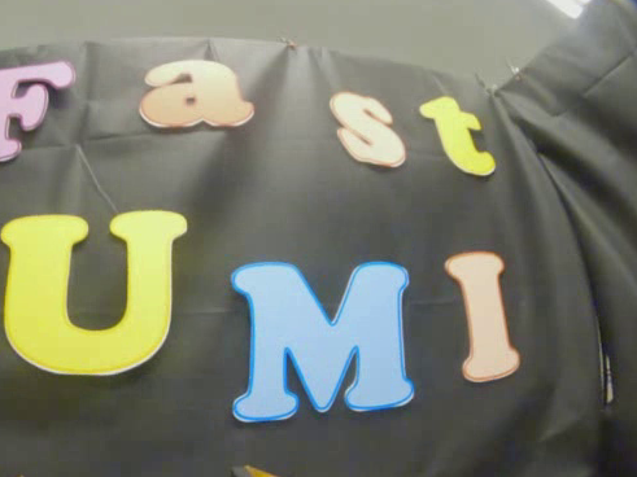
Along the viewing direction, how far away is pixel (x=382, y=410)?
0.753 metres
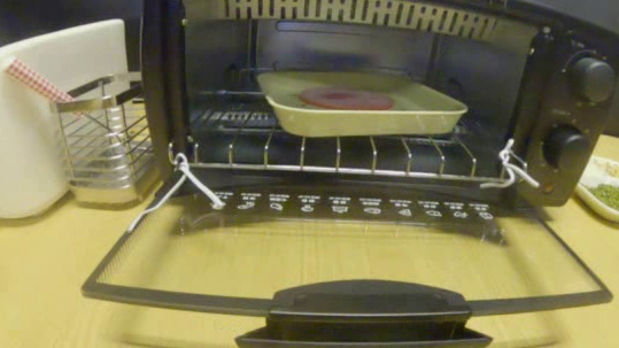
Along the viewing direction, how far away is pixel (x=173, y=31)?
0.229 metres
